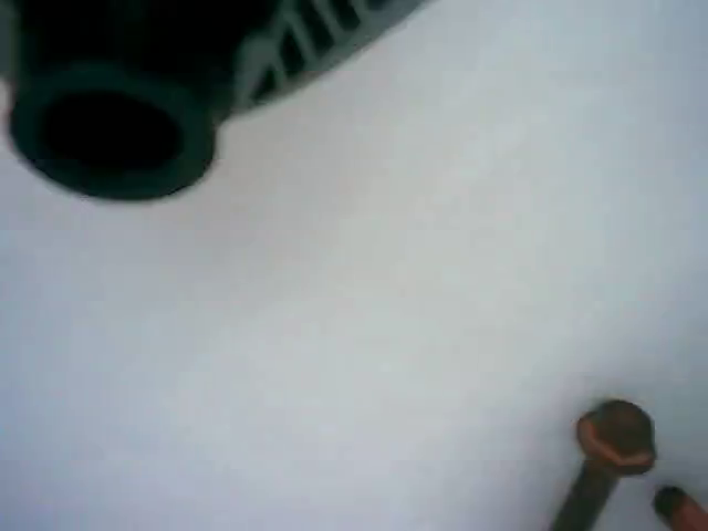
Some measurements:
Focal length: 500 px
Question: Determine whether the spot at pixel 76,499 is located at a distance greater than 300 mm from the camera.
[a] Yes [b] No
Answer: [b] No

